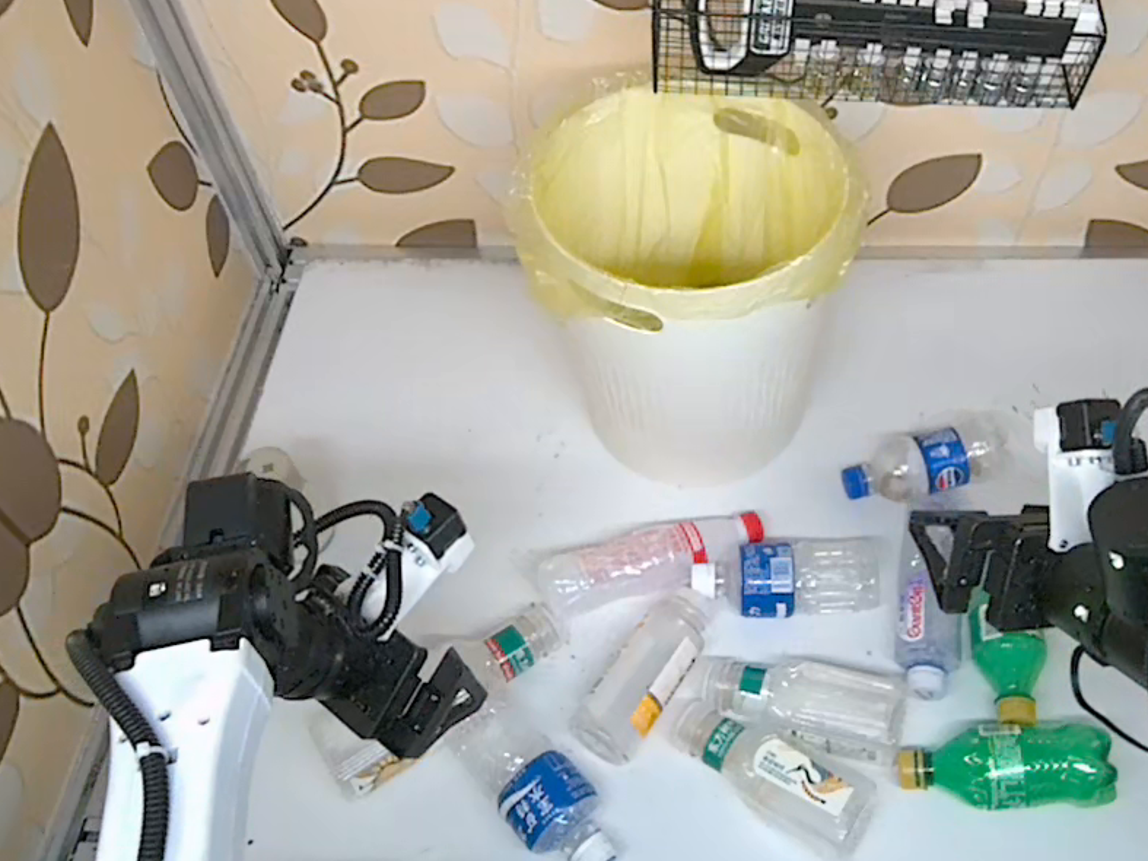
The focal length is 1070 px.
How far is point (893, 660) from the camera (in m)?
0.906
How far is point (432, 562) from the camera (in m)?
0.700
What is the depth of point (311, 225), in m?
1.240
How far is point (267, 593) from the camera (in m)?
0.551
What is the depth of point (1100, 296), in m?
1.213
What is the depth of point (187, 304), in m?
1.072
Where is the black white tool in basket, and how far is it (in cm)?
(754, 13), 85.4 cm
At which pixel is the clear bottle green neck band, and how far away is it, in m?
(843, 712), 0.877 m
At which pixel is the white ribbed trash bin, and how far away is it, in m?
(721, 396), 0.924 m
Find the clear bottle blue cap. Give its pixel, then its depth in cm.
(951, 457), 99.2 cm
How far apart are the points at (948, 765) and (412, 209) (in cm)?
80.7
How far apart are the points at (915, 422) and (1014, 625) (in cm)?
42.9
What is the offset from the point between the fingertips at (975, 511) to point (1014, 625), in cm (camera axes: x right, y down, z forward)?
0.1, 5.6, -9.5
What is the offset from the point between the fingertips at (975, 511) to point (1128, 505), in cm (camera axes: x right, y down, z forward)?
3.6, -2.9, -18.6
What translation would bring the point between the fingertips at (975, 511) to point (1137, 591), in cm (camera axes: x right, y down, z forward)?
3.1, 1.1, -21.0
